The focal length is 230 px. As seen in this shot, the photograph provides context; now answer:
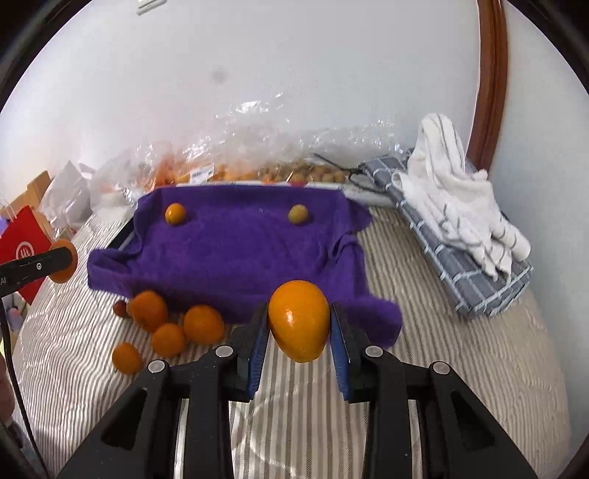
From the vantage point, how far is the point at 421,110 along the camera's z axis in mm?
380

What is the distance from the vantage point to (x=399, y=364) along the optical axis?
0.067 metres

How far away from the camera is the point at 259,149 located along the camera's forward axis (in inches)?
15.34

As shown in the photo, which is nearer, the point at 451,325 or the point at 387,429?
the point at 387,429

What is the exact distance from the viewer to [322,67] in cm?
33.9

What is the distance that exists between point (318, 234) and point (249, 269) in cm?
10.1

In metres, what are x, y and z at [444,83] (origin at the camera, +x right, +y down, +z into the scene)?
(0.327, -0.375, 0.323)

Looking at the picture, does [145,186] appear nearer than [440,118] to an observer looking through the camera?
No

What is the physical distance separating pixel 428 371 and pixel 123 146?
2.377 ft

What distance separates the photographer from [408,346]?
0.187 metres

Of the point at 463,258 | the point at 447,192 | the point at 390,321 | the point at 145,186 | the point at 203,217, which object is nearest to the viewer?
the point at 390,321

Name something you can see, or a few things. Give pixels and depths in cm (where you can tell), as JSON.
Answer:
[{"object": "yellowish small fruit", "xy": [298, 214], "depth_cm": 30.2}, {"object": "grey checked cloth", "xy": [464, 265], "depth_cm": 22.0}, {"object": "small red fruit", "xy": [120, 308], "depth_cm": 19.2}, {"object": "small orange", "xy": [175, 214], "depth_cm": 30.4}, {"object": "red bag", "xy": [22, 251]}, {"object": "white striped towel", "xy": [457, 195], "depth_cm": 23.7}]

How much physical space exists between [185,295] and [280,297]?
13.4cm

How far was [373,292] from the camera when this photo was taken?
23.6 cm

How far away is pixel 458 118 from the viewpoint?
1.225 ft

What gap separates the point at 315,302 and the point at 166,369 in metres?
0.071

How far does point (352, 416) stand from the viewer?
5.69 inches

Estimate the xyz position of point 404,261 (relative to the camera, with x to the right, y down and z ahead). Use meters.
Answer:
(0.137, 0.013, 0.271)
